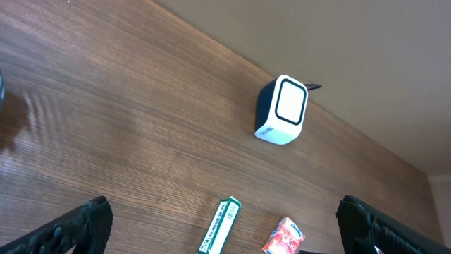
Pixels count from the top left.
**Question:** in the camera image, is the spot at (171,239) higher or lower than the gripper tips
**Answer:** Lower.

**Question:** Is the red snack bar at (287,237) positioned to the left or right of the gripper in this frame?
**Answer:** Right.

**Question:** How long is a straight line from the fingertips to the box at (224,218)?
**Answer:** 28.0 cm.

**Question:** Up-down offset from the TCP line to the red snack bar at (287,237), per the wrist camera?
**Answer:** 28.5 cm down.

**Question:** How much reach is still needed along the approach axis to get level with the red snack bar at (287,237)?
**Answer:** 21.0 cm.

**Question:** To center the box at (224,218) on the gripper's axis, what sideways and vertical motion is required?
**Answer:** 0.2 cm left; 21.0 cm down.

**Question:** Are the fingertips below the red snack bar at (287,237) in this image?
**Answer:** No.

